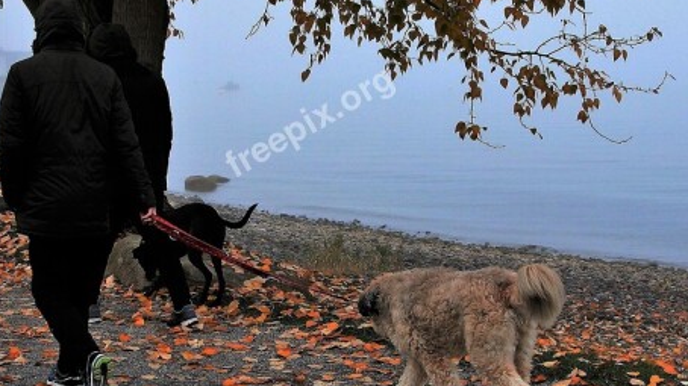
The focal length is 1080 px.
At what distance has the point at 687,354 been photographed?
1421cm

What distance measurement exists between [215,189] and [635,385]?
47999 mm

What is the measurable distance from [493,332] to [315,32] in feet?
33.4

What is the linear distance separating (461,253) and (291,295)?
46.7 ft

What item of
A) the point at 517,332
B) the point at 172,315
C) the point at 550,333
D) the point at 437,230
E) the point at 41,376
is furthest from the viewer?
the point at 437,230

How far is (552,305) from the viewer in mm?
6244

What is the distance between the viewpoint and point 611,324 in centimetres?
1636

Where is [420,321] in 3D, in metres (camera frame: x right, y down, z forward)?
(0.47, 0.80, 6.72)

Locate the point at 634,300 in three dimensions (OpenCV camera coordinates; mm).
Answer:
(5198, 1926, 19414)

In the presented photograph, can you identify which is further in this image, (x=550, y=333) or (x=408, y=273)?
(x=550, y=333)

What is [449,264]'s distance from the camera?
22.1m

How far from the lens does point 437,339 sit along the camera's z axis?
21.9 ft

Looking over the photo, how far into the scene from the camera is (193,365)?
8.69m

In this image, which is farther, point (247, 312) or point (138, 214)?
point (247, 312)

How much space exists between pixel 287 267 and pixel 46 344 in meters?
5.58

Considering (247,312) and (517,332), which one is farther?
(247,312)

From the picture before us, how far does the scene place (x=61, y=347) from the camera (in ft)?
23.4

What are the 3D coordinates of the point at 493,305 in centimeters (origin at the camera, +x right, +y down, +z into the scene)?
(87, 65, 634)

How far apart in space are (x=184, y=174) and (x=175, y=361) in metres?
52.0

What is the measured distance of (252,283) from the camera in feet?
39.6

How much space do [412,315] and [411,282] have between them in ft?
0.72

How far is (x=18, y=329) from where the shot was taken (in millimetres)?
10096

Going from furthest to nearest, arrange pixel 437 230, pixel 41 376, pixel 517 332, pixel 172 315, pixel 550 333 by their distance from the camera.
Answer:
pixel 437 230 → pixel 550 333 → pixel 172 315 → pixel 41 376 → pixel 517 332
